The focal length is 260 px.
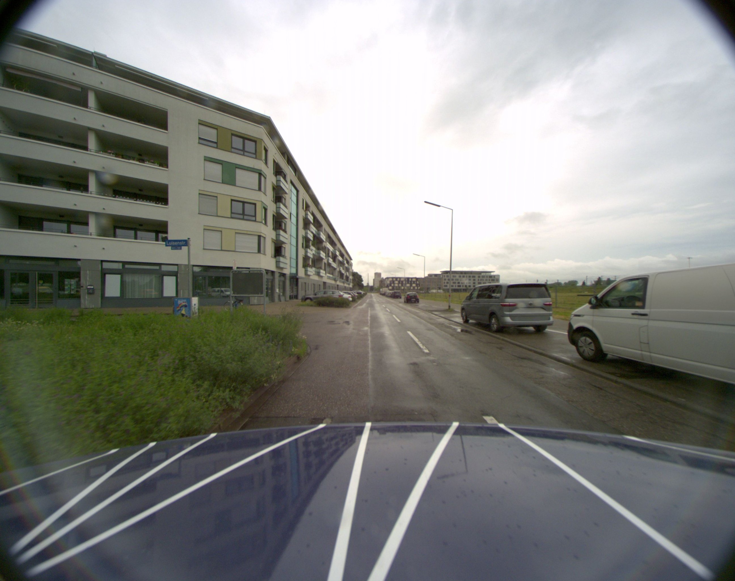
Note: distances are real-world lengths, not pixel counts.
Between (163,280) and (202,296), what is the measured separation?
2802 millimetres

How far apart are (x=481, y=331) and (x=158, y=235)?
83.4ft

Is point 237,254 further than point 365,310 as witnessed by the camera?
Yes

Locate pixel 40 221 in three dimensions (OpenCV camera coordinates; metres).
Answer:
(-22.83, -5.00, 17.91)

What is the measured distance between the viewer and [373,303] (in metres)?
31.3

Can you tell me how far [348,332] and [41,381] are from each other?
27.1ft

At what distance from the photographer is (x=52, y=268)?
54.0 ft

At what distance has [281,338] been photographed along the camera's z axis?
17.8 ft

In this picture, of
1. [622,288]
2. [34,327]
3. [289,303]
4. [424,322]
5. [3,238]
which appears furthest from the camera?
[289,303]

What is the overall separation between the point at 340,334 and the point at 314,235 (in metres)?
39.4

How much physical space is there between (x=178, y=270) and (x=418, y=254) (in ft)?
131

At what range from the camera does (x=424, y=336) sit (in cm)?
926

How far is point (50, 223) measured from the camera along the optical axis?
20.1 m

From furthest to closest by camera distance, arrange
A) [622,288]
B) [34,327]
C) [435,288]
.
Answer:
[435,288] > [34,327] > [622,288]

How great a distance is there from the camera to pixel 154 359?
133 inches

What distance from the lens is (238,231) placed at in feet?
72.6

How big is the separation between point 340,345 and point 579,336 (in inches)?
239

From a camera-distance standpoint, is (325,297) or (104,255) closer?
(104,255)

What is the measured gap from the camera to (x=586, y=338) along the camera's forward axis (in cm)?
590

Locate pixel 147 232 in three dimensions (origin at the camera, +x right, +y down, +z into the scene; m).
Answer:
(-18.24, -5.00, 21.21)

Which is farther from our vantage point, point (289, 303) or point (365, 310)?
point (289, 303)

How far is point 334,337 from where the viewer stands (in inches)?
358

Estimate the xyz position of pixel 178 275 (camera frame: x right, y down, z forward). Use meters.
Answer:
(-14.69, -1.36, 19.89)
